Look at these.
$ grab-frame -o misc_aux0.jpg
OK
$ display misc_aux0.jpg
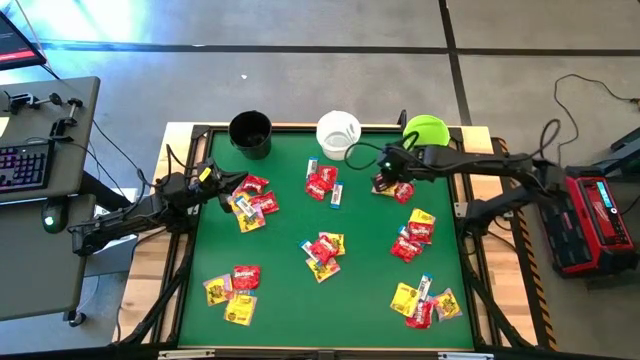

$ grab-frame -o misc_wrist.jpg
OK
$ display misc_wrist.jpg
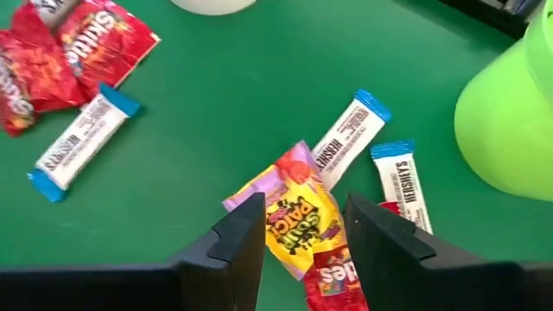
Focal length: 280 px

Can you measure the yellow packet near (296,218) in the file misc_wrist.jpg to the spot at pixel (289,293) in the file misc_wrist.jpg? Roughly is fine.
6 centimetres
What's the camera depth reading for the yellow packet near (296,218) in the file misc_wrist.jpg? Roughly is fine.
20 centimetres
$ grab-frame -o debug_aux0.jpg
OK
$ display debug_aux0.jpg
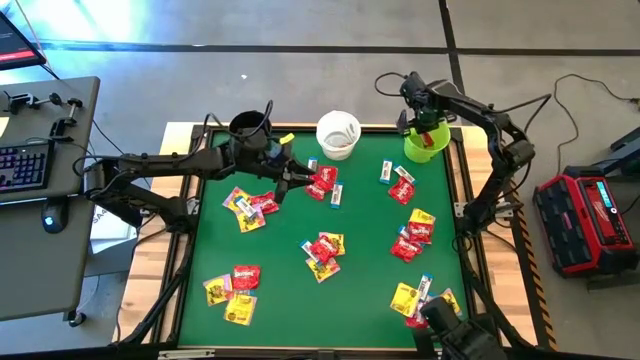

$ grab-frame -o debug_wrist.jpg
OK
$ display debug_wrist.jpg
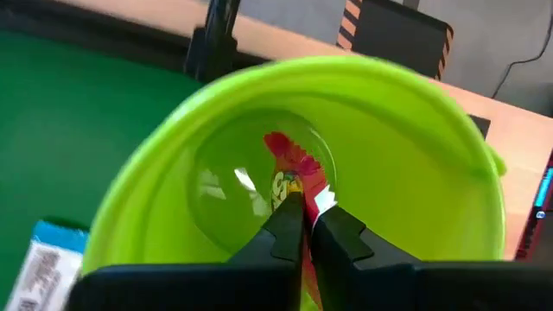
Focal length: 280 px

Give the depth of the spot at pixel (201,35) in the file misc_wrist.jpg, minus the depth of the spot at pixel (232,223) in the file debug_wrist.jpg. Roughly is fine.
4 centimetres
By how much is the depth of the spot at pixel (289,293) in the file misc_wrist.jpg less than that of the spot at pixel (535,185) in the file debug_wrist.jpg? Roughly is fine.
7 centimetres
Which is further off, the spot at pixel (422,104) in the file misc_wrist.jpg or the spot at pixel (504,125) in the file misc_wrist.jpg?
The spot at pixel (422,104) in the file misc_wrist.jpg
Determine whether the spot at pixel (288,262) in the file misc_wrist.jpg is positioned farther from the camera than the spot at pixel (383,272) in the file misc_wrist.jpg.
Yes
